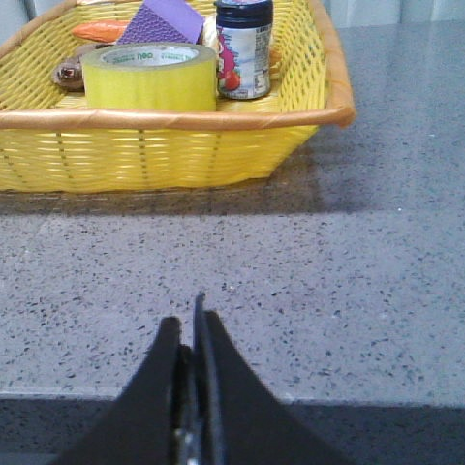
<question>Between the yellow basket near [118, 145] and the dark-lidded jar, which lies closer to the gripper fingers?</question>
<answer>the yellow basket</answer>
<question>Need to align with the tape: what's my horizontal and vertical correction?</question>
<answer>2.7 centimetres to the left, 4.7 centimetres up</answer>
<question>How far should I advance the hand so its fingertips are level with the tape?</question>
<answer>26.8 centimetres</answer>
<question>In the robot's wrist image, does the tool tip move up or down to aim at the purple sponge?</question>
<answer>up</answer>
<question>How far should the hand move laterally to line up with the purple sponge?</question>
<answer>2.5 centimetres to the left</answer>
